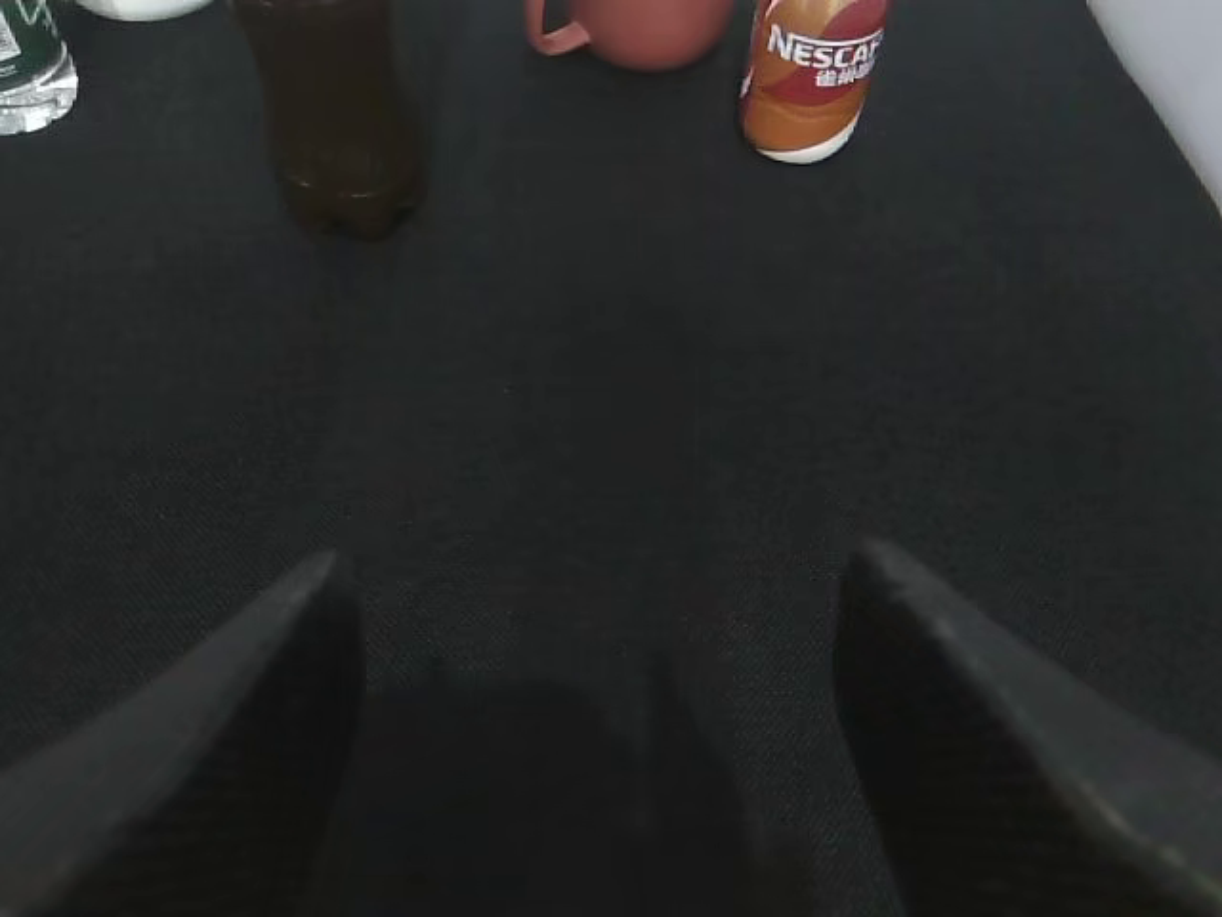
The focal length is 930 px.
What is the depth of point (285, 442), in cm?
29.3
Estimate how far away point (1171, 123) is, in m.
0.413
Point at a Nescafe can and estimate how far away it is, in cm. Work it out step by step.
Pixel: (816, 77)
Opposite edges: (748, 65), (870, 88)
Span in pixels = sqrt((870 - 748)^2 + (88 - 65)^2) = 124 px
Real span ≈ 4.9 cm
Distance from the camera = focal length * real span / span in pixels = 930 * 4.9 / 124 = 36.8 cm
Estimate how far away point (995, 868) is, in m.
0.082
